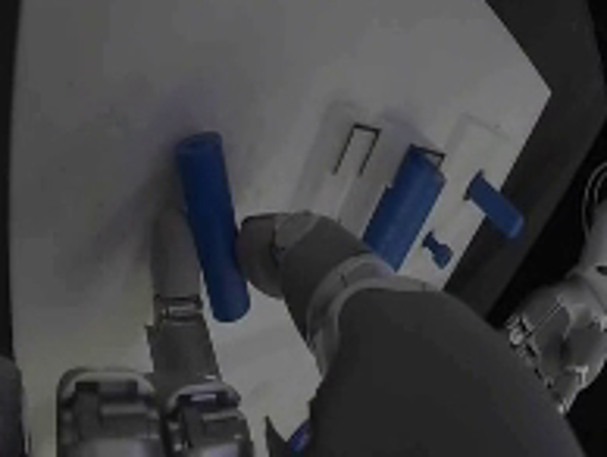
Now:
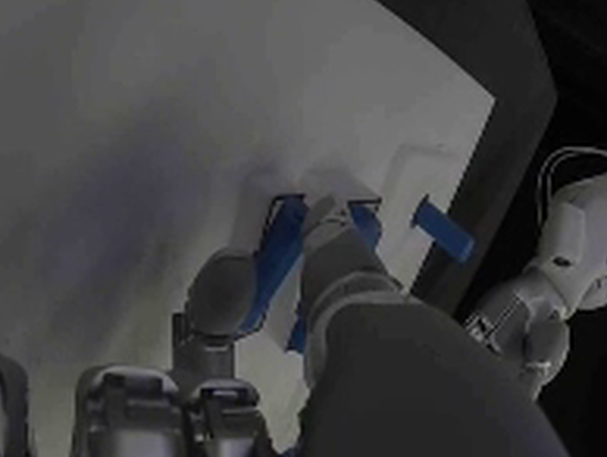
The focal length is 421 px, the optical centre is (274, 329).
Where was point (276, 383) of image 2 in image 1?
hidden
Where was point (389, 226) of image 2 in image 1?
[448, 188]
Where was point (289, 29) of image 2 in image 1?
out of view
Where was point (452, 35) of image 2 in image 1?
[518, 20]
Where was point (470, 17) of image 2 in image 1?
[536, 6]
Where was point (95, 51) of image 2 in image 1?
out of view
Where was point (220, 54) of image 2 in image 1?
out of view
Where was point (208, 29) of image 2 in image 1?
out of view
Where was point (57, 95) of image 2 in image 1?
out of view
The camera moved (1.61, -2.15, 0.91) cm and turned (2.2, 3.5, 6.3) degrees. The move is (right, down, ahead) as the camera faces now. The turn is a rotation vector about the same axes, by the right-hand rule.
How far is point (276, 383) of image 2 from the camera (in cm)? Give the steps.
Match in image 1: hidden, so can't triangulate
Depth by eye ≈ 27.6 cm
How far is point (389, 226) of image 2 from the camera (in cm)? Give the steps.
Match in image 1: (448, 188)
Lens distortion: too large to triangulate
Depth by eye ≈ 27.3 cm
